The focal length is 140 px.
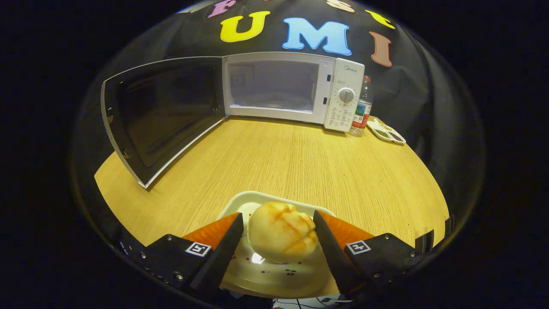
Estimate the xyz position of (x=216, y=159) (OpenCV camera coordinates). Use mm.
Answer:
(-124, -3, 263)

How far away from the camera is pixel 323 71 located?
0.26m

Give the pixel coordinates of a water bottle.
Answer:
[362,107]

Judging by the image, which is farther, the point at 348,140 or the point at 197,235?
the point at 348,140

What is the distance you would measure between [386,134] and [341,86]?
0.971ft

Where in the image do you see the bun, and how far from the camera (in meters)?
[282,231], 0.100 meters

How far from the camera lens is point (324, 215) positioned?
0.421ft

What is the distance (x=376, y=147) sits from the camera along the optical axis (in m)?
0.34

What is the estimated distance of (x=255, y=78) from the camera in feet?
1.09

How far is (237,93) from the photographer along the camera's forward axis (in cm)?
37.9

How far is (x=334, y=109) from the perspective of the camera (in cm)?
32.6

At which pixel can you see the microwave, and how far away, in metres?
[296, 90], 0.342 metres

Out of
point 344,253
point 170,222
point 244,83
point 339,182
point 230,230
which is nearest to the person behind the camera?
point 344,253

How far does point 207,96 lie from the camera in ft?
1.06

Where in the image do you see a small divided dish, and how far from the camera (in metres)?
[386, 130], 0.426 metres

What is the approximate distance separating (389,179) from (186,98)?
0.51m

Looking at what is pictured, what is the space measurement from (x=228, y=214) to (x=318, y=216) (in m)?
0.11

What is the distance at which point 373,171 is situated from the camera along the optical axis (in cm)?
25.4

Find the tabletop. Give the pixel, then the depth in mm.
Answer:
(300, 163), 268 mm

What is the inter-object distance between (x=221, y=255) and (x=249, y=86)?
434mm

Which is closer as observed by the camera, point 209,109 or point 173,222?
point 173,222

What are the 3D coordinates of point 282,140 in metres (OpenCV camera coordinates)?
(0.009, -0.053, 0.331)

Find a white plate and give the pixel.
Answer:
(274, 274)
